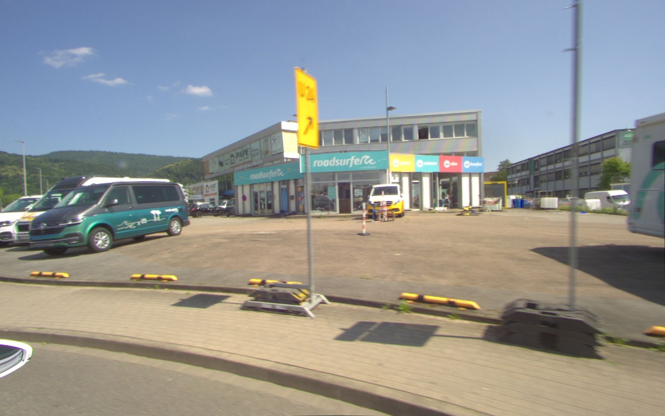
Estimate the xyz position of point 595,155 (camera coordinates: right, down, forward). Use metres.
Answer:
(42.05, -9.06, 54.42)

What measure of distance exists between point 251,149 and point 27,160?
25.6 meters

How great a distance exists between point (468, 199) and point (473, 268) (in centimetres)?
2504

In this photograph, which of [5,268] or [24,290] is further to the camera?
[5,268]

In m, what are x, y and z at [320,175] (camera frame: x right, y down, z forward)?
(-1.04, -3.07, 28.11)

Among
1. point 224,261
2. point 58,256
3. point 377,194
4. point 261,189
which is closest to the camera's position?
point 224,261

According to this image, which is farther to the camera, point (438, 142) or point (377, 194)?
point (438, 142)

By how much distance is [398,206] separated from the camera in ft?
59.5

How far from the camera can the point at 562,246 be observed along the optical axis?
26.7 ft

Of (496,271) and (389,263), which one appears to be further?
(389,263)

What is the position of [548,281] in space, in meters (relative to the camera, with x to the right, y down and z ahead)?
(3.38, 1.01, 5.34)

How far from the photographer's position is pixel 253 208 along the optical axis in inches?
1258

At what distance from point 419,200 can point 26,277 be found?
82.1ft

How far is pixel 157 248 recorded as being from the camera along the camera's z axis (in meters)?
9.37

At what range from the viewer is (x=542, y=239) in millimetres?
9150

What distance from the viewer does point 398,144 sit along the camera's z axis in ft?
136

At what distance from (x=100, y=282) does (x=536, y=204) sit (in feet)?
124

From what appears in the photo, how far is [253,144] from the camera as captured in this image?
160 feet

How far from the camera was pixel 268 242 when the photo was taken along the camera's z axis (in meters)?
9.25

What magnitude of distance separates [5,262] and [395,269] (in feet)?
32.8

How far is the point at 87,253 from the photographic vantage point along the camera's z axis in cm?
950

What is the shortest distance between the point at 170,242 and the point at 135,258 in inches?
68.1

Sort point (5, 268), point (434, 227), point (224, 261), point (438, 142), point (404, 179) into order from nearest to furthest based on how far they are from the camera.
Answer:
1. point (224, 261)
2. point (5, 268)
3. point (434, 227)
4. point (404, 179)
5. point (438, 142)
